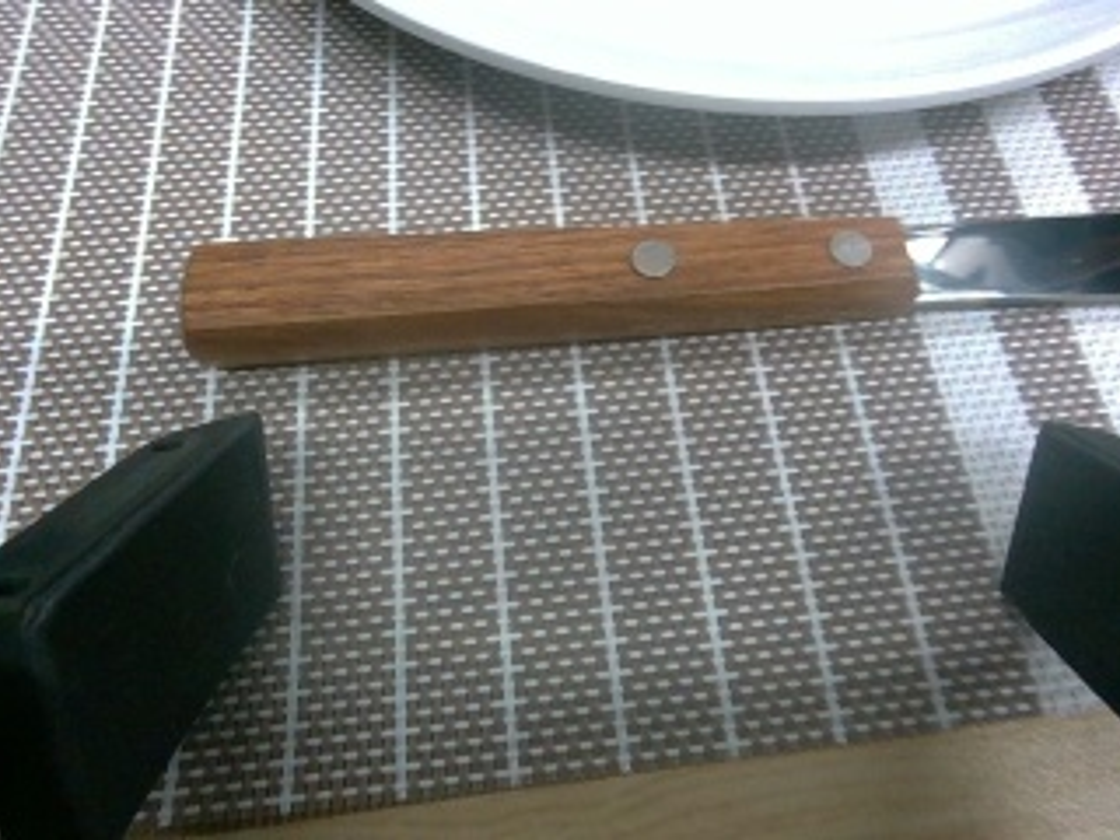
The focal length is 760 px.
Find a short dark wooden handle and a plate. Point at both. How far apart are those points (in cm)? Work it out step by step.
Short dark wooden handle: pixel (327, 299), depth ≈ 9.7 cm
Plate: pixel (754, 57), depth ≈ 12.0 cm
Offset in the image plane ≈ 7.4 cm
Depth offset = 12.0 - 9.7 = 2.3 cm
Distance = √(offset in the image plane² + depth offset²) = √(7.4² + 2.3²) = 7.7 cm
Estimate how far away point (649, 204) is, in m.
0.118
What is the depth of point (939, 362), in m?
0.108
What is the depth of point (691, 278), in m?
0.101
